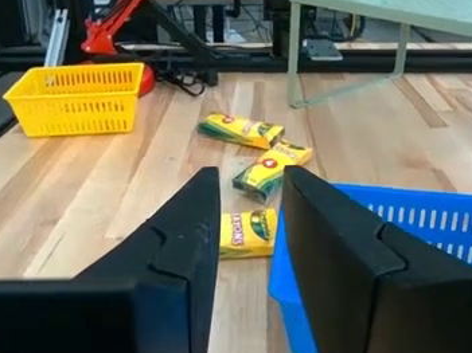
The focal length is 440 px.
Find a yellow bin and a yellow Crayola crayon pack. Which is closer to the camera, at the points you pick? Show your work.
Yellow bin: pixel (69, 99), depth: about 49.8 cm
Yellow Crayola crayon pack: pixel (257, 180), depth: about 39.5 cm
Comparison: 39.5 < 49.8
Answer: yellow Crayola crayon pack
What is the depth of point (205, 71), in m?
0.71
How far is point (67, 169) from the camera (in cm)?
45.7
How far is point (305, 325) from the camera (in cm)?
23.1
